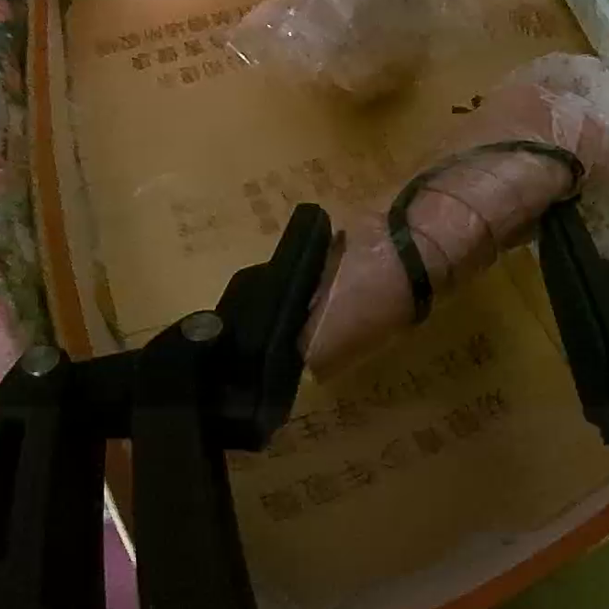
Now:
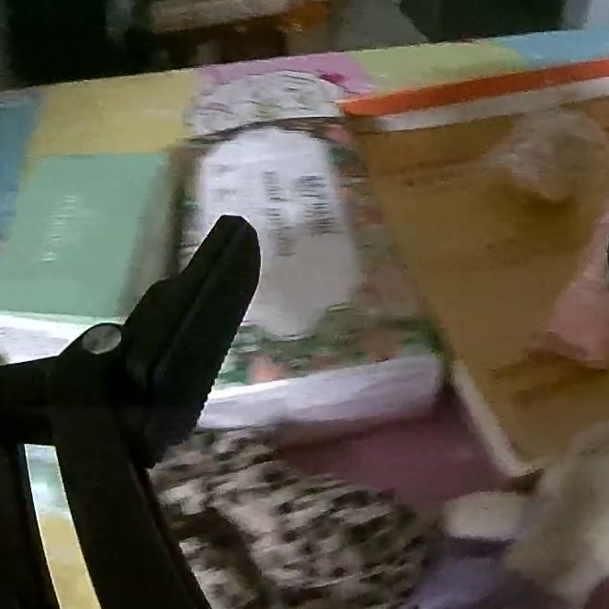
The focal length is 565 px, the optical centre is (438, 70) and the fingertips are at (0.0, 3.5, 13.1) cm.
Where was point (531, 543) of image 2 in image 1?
out of view
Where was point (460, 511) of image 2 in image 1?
out of view
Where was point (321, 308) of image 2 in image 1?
out of view
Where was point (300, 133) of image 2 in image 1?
out of view
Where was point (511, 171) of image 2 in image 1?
[287, 42]
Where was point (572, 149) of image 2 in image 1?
[402, 3]
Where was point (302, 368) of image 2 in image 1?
out of view
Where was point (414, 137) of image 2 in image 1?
out of view
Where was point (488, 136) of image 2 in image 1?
out of view
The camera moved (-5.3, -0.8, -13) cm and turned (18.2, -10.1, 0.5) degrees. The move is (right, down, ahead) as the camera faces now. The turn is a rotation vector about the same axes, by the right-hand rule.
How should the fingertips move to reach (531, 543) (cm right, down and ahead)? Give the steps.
Same point in image 1: out of view, so can't triangulate
Depth by eye: about 12.0 cm
Right of the camera: about 2.7 cm
Down from the camera: about 13.8 cm
Offset = (right, down, depth) - fingertips = (2.7, 13.8, 12.0) - (0.0, 3.5, 13.1) = (2.7, 10.3, -1.1) cm
If I closed now, would that point be between the fingertips? no
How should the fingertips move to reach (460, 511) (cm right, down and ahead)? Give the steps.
Same point in image 1: out of view, so can't triangulate
Depth by eye: about 13.3 cm
Right of the camera: about 0.7 cm
Down from the camera: about 13.4 cm
Offset = (right, down, depth) - fingertips = (0.7, 13.4, 13.3) - (0.0, 3.5, 13.1) = (0.7, 9.9, 0.2) cm
If I closed now, would that point be between the fingertips? no
